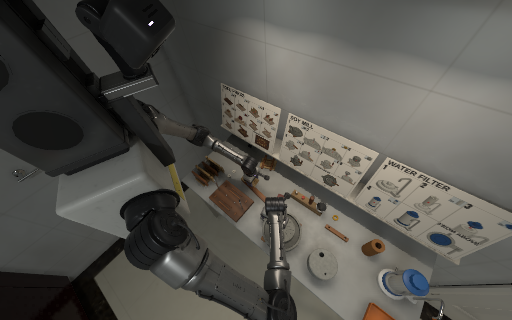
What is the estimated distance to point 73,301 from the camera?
58.44 inches

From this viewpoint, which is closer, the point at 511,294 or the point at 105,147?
the point at 105,147

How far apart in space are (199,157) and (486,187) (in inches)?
85.93

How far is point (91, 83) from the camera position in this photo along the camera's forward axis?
13.59 inches

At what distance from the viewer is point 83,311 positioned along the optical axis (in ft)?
4.854

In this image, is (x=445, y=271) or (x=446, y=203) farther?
(x=445, y=271)

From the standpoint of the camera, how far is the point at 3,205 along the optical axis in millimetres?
1099

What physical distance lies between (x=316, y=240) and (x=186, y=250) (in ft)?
2.639

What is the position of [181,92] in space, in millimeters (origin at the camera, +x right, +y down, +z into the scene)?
(-650, -589, 1648)

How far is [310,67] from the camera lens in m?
0.739

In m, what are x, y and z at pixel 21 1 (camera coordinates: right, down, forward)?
(-0.338, -0.228, 0.272)

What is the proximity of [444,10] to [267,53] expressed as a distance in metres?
0.559

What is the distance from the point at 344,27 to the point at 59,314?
7.620ft

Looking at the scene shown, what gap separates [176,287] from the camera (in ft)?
1.304

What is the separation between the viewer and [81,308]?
148.8 cm

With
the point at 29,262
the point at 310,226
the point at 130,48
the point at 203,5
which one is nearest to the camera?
the point at 130,48

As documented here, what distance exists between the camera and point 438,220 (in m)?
0.731

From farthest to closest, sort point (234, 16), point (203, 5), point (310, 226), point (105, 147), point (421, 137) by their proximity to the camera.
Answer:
point (310, 226)
point (203, 5)
point (234, 16)
point (421, 137)
point (105, 147)

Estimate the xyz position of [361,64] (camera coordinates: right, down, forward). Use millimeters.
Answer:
(344, -312, 617)

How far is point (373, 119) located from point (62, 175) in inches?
36.83

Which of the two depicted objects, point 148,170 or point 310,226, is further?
point 310,226

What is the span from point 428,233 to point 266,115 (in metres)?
0.883

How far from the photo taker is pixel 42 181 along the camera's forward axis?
118.7 cm
